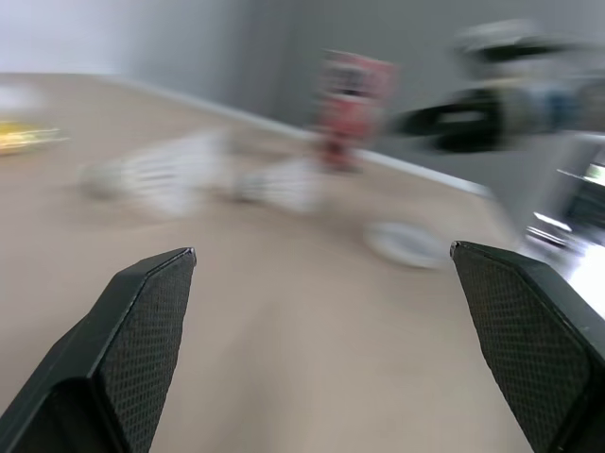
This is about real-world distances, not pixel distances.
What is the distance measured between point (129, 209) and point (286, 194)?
13.9cm

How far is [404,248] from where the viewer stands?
1.072 feet

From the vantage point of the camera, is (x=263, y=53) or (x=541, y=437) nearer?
(x=541, y=437)

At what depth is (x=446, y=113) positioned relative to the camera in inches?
13.09

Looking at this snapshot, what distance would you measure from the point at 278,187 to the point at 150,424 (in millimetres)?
283

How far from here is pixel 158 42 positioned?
876 millimetres

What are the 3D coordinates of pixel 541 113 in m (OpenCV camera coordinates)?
(0.197, -0.094, 0.304)

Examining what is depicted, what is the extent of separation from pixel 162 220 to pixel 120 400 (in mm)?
222

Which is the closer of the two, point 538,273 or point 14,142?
point 538,273

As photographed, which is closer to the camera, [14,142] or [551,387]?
[551,387]

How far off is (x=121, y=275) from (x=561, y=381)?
0.083 m

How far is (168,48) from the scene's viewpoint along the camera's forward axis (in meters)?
0.919

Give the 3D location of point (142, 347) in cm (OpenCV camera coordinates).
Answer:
(-3.0, 2.2, 6.8)

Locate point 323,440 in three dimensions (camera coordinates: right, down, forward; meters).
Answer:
(0.008, 0.081, 0.140)

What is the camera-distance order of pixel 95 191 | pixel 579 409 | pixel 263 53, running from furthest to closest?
pixel 263 53, pixel 95 191, pixel 579 409

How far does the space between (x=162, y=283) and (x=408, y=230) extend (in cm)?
32.0

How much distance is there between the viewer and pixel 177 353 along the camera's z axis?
0.087 meters

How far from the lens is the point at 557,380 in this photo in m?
0.062

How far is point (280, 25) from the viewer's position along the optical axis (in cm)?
87.2

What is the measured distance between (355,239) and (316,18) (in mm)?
707

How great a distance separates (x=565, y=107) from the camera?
1.005 feet

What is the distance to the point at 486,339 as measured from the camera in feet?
0.283

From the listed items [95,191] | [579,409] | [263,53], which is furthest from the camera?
[263,53]
